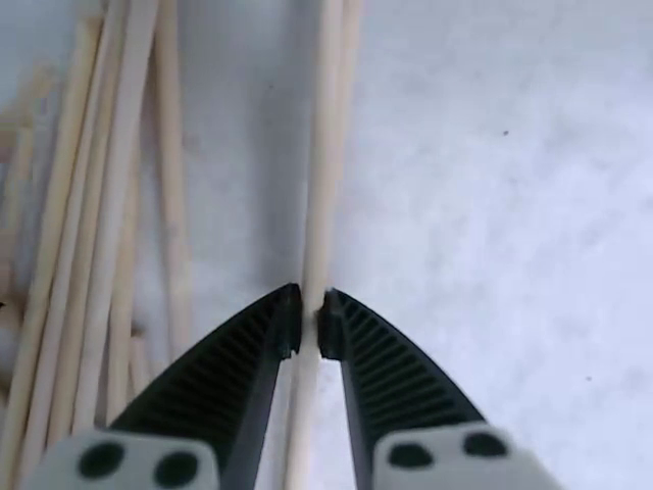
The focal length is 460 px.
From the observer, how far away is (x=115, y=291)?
0.130 meters

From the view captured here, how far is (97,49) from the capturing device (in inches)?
4.68

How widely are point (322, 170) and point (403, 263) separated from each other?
3.5 centimetres

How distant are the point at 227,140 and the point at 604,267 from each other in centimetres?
10.9

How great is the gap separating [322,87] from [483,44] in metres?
0.041

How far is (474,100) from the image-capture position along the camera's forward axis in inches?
4.64

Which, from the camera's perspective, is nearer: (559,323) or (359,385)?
(359,385)

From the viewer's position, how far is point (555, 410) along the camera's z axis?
5.54 inches

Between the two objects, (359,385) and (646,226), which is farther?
(646,226)

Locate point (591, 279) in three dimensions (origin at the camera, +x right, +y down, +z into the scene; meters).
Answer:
(0.075, 0.011, 0.129)

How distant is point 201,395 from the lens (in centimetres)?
8.8

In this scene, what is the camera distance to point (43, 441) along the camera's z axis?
135mm

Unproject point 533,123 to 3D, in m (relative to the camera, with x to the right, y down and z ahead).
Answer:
(0.054, -0.029, 0.119)

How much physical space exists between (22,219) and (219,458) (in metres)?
0.097

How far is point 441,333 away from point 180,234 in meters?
0.080

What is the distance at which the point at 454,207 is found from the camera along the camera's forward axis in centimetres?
12.5

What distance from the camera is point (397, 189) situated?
12.5 centimetres

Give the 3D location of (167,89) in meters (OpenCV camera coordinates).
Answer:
(-0.039, -0.038, 0.118)

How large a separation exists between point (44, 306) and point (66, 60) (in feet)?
0.223

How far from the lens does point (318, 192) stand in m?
0.121
